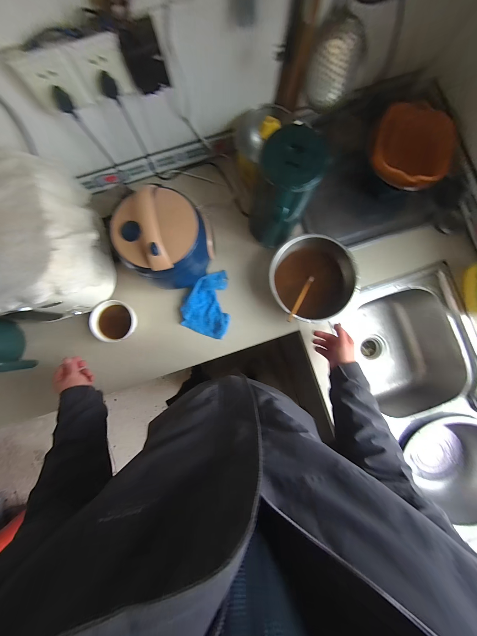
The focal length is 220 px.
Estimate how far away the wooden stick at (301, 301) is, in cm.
58.7
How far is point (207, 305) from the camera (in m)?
0.616
